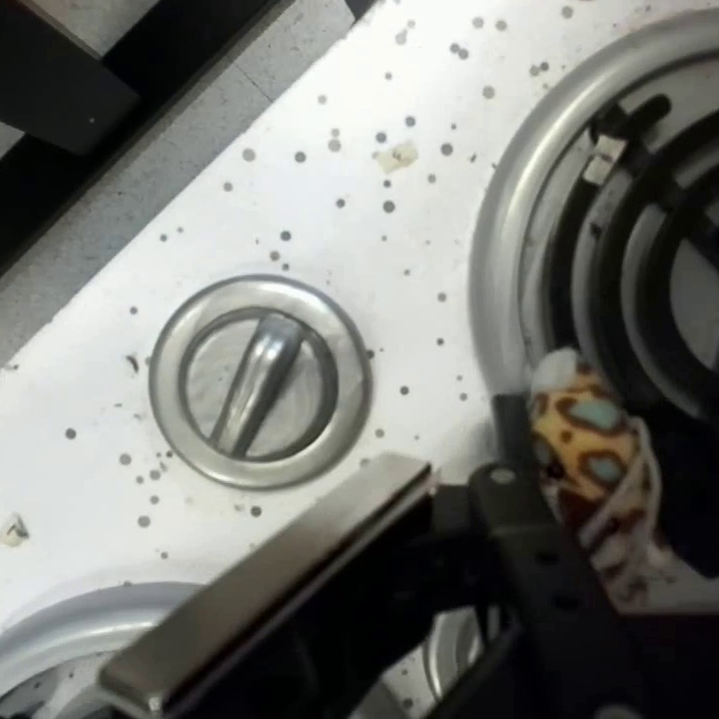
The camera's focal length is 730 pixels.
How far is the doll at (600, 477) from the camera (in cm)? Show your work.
True size ~ 2.1 cm
Edge pixels: (544, 490), (658, 464)
Size in pixels = sqrt((658 - 544)**2 + (490 - 464)**2) = 117 px
Depth = focal length * true size / size in pixels = 730 * 2.1 / 117 = 13.1 cm
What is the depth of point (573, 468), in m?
0.131
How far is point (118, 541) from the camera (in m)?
0.187
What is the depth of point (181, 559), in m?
0.189
